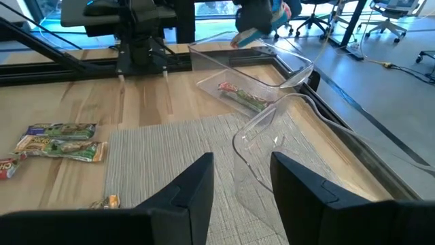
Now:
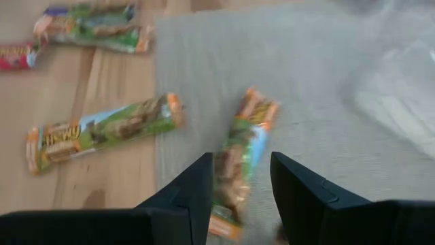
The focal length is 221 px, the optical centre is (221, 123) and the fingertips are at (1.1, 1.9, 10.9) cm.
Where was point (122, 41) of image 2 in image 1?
[83, 154]
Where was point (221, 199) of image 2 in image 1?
out of view
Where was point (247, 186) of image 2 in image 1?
out of view
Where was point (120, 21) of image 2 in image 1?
[83, 139]
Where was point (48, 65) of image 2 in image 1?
[22, 175]
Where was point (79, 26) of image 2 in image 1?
[52, 144]
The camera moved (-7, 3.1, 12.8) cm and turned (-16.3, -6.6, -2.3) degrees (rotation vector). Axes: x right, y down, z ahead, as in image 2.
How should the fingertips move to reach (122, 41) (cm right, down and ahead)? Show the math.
Same point in image 1: (83, 154)
Lens distortion: small
Corrected for the turn = (83, 154) rotated by (16.3, 6.6, 2.3) degrees = (116, 86)
Parallax in y = 86 - 41 = 45 px
Pixels from centre = 86 - 123 = -37 px
Depth = (focal length * move down - pixels from centre * move ahead) / parallax = (221 * 3.1 - (-37) * 12.8) / 45 = (685.1 - (-473.6)) / 45 = 1158.7 / 45 = 25.7 cm
Right of the camera ~ -11.7 cm
Down from the camera ~ -9.7 cm
From the fingertips = (right, down, depth) - fingertips = (-11.7, -9.7, 25.7) - (1.1, 1.9, 10.9) = (-12.8, -11.6, 14.8) cm
Between the fingers? no
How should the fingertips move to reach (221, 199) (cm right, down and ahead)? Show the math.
Same point in image 1: out of view, so can't triangulate
Estimated depth ~ 15.1 cm
Right of the camera = (x - centre x) * depth / focal length = (221 - 221) * 15.1 / 221 = 0.0 cm
Down from the camera = (y - centre y) * depth / focal length = (199 - 123) * 15.1 / 221 = 5.2 cm
From the fingertips = (right, down, depth) - fingertips = (0.0, 5.2, 15.1) - (1.1, 1.9, 10.9) = (-1.1, 3.3, 4.2) cm
Between the fingers? no
